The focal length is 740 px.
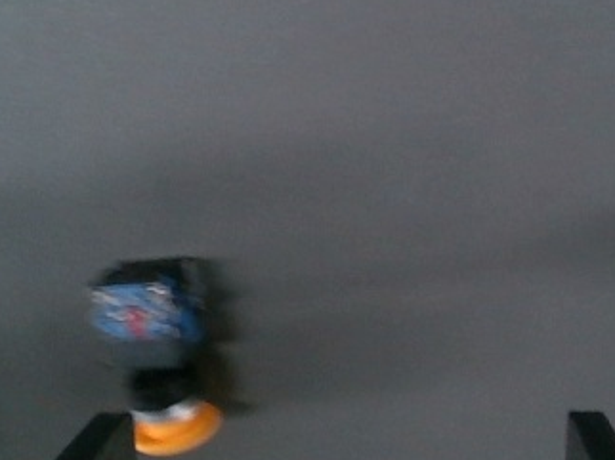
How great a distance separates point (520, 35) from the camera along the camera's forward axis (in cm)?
27.1

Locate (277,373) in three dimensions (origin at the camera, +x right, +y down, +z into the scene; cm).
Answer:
(-1.3, 6.5, 34.7)

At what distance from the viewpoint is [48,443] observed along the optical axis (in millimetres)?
389

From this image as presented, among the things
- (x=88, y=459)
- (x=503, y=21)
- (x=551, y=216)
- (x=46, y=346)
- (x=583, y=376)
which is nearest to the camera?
(x=88, y=459)

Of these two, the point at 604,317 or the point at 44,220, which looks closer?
the point at 604,317

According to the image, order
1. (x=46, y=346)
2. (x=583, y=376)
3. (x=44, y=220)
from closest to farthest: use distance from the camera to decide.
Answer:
(x=583, y=376), (x=44, y=220), (x=46, y=346)

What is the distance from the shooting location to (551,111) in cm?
27.8

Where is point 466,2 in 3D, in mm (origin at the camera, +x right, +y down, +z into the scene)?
(60, -86, 270)

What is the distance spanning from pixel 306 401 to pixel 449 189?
0.123m

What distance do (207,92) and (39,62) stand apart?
0.238 ft

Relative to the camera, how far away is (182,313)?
321 millimetres

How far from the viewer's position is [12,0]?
0.308 meters

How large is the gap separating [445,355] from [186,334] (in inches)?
4.43

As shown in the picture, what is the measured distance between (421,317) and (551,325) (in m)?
0.056

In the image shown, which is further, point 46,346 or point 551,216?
point 46,346

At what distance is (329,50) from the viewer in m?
0.288

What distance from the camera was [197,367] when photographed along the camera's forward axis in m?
0.355

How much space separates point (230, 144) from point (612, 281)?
0.169 m

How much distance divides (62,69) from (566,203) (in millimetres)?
215

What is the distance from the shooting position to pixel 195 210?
0.326 meters

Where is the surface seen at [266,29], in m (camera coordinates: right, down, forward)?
(-0.016, -0.079, 0.291)

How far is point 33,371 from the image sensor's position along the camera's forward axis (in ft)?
1.228
